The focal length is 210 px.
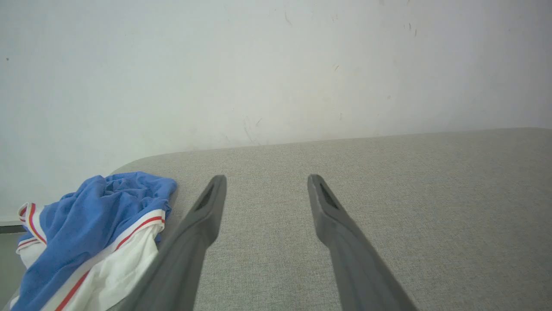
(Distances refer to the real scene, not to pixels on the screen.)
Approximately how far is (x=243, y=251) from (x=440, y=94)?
64.0 cm

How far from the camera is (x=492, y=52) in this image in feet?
1.667

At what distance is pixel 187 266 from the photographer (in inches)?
2.46

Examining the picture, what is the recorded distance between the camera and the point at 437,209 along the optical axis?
26.8 cm

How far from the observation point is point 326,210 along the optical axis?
80 mm

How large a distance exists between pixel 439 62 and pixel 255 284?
63.3 centimetres

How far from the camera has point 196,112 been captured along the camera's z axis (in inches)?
21.52

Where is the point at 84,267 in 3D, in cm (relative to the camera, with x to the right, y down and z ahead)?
(-19.7, 12.1, 21.3)

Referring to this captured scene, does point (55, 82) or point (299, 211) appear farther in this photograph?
point (55, 82)

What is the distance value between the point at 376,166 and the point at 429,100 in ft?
1.224

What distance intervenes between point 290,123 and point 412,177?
1.080ft

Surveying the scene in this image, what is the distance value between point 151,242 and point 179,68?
394 mm

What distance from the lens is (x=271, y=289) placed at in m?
0.204

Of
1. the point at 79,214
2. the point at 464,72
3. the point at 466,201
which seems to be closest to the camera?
the point at 79,214

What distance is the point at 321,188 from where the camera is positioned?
93mm

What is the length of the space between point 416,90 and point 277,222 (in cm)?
52.9

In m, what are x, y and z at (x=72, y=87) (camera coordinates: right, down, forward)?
(-0.477, -0.150, 0.486)

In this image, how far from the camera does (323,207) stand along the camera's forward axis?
82 millimetres

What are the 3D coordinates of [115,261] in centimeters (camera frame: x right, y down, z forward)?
(-16.5, 11.6, 21.8)

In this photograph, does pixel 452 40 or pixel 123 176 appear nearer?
pixel 123 176

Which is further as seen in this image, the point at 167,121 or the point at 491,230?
the point at 167,121

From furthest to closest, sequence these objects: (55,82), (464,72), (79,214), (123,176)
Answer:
(464,72)
(55,82)
(123,176)
(79,214)

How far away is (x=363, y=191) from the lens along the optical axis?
0.988 feet
